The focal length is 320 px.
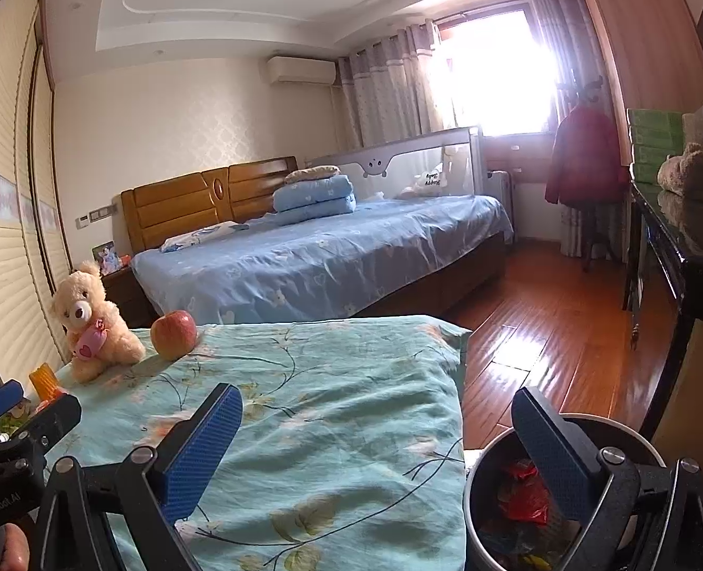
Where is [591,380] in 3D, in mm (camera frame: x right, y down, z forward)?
(832, 332, 868)

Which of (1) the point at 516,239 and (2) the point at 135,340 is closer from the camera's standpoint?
(2) the point at 135,340

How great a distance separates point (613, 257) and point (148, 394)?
264.6 cm

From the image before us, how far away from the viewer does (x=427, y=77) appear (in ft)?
8.086

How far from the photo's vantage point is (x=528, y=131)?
6.979ft

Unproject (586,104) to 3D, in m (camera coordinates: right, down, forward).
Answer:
(1.576, -1.269, 1.521)

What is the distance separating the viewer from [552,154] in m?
1.842

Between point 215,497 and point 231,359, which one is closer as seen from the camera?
point 215,497

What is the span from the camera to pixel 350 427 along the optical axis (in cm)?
30.2

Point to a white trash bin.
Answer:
(551, 510)

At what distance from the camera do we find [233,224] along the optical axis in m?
2.429

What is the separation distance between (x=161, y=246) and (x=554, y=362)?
2.566 metres

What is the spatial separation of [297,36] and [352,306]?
309.3cm

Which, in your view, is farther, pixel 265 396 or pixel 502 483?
pixel 265 396

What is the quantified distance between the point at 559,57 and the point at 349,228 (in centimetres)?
215.1

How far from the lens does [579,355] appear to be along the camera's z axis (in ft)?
3.373

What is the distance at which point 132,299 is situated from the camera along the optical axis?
1.978 meters

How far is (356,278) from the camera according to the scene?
1.025m
